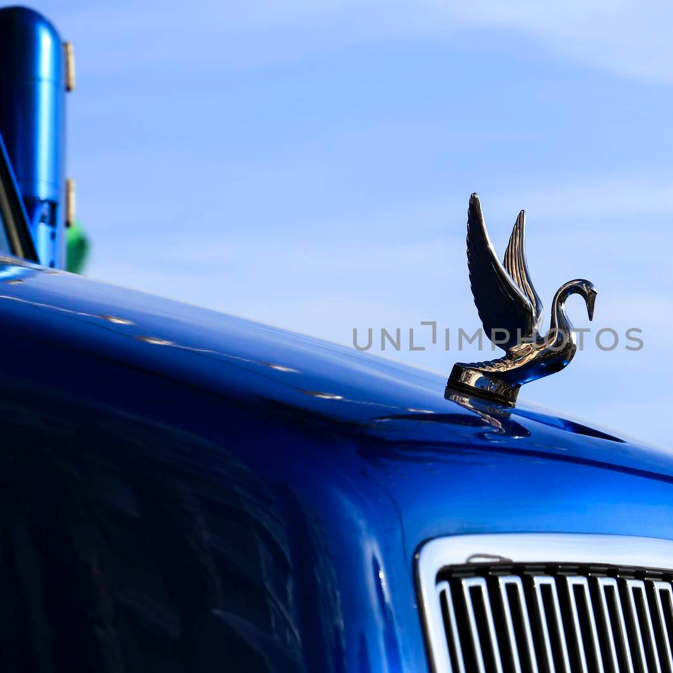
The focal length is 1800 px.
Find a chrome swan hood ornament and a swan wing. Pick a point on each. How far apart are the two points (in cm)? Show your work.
Chrome swan hood ornament: at (514, 317), depth: about 132.8 cm
Swan wing: at (494, 287), depth: about 133.6 cm
Gap across the image: about 2.7 cm
Depth gap = 133.6 - 132.8 = 0.8 cm
Distance = sqrt(gap across the image^2 + depth gap^2) = sqrt(2.7^2 + 0.8^2) = 2.8 cm
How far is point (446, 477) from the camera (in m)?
1.095
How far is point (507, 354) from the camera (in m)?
1.330
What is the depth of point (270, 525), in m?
1.029
